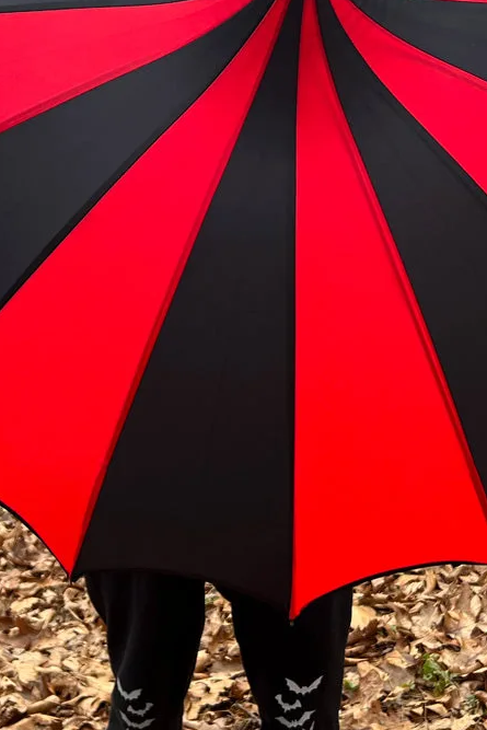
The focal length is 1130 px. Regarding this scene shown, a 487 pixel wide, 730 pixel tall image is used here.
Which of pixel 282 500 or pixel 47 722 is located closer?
pixel 282 500

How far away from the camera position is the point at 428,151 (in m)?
1.65

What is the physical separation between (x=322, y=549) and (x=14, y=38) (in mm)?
884

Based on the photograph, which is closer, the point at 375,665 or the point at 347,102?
the point at 347,102

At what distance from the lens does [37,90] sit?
166 centimetres

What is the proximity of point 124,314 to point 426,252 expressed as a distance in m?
0.45

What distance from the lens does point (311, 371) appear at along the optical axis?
1.63 metres

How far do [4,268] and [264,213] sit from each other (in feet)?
1.27

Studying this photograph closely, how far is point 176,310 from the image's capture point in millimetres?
1612

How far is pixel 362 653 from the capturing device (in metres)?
4.11

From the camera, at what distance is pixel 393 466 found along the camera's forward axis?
1.66m

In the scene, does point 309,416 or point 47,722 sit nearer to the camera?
point 309,416

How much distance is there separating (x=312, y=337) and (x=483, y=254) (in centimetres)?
28

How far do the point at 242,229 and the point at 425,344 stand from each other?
1.03ft

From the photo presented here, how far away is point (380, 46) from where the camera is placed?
5.36ft

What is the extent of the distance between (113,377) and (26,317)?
6.1 inches

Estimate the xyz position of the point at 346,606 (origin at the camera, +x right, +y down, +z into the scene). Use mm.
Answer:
(212, 495, 2354)

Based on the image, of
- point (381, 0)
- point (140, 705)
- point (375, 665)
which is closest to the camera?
point (381, 0)

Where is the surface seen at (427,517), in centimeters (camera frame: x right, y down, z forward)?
(27, 22, 166)

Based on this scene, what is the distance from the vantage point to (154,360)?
1.62 meters

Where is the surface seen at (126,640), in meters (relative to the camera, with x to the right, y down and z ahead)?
(-0.26, 0.61, 2.55)

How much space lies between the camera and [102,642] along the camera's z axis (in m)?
4.79

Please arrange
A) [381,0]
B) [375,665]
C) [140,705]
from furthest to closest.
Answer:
[375,665]
[140,705]
[381,0]
